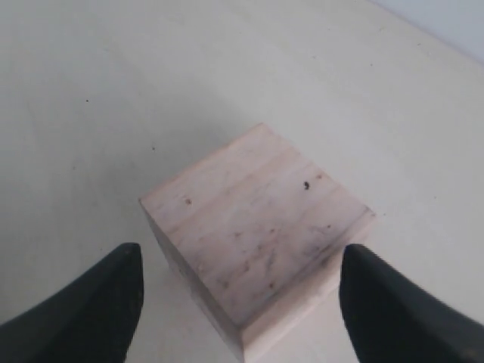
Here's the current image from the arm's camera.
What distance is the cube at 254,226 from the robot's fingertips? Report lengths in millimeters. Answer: 14 millimeters.
